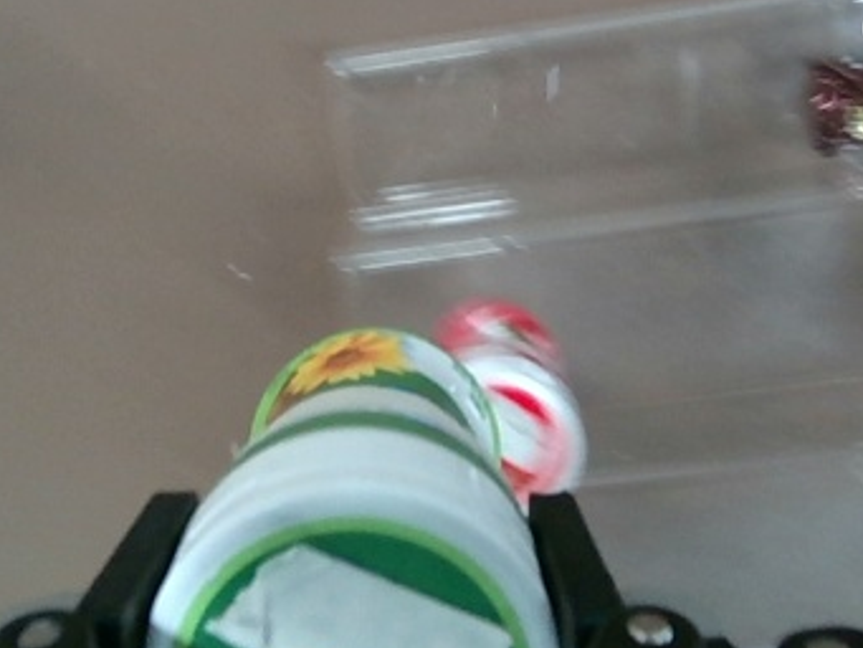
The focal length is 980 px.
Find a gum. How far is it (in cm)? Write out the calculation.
Position in the image: (358, 621)
Endpoints: (170, 563), (540, 563)
Size in the image = 540 - 170 = 370 px
Physical size ≈ 4.7 cm
Depth = focal length * physical size / size in the image = 980 * 4.7 / 370 = 12.4 cm
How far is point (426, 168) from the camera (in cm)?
48.6
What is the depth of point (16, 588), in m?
0.542
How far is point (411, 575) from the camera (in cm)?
12.1
